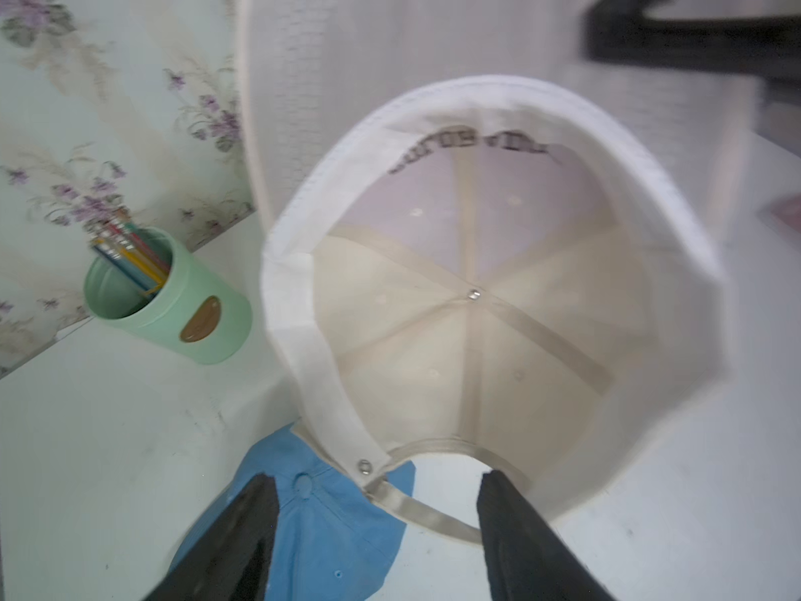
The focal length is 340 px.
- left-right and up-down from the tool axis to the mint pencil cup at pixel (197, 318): 8.1 inches left, 4.1 inches down.
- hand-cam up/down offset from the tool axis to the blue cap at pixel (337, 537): 7.6 inches down.
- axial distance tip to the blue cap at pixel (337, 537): 3.8 inches.
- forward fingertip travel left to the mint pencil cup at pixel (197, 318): 10.5 inches.
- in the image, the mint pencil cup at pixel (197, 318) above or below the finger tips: Above.
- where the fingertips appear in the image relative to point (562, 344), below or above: Below.
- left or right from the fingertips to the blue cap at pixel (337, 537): Left.
